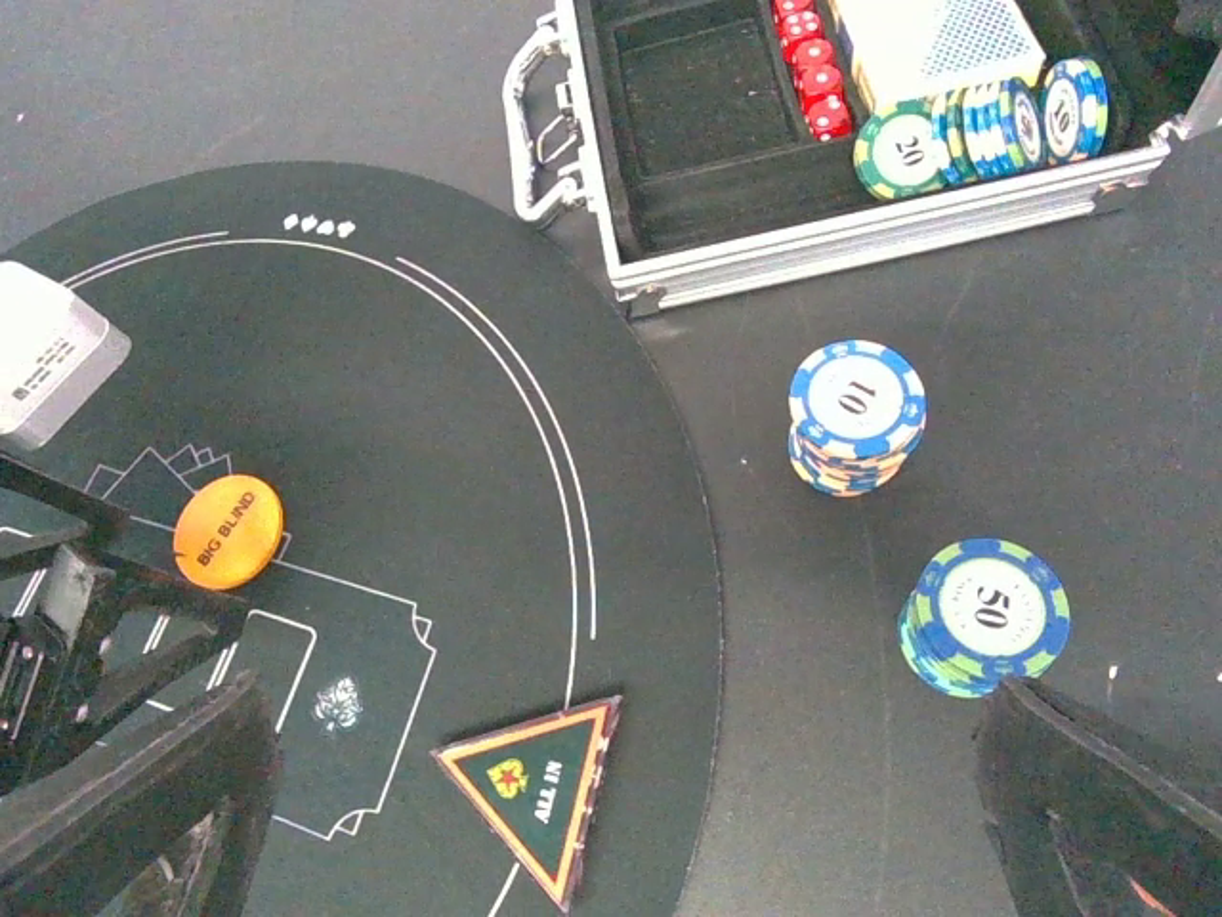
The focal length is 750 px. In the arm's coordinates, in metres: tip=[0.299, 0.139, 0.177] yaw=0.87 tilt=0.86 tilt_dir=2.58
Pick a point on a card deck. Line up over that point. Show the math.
Card deck: at (946, 41)
Going straight down, the gripper lands at: (703, 752)
Error right in the picture ≈ 0.113 m
Error up in the picture ≈ 0.268 m
Picture right, in the arm's axes = (cos(yaw), sin(yaw)) = (cos(0.87), sin(0.87)) = (0.645, 0.764)
Picture up, in the arm's axes = (-sin(yaw), cos(yaw)) = (-0.764, 0.645)
Move = error right · picture right + error up · picture up = 0.113 · (0.645, 0.764) + 0.268 · (-0.764, 0.645) = (-0.132, 0.259) m
Target = tip + move = (0.299, 0.139) + (-0.132, 0.259) = (0.167, 0.398) m
Length of the move = √((-0.132)² + 0.259²) = 0.291 m
Already lined up (within 0.02 m)? 0.291 ≥ 0.02, so no
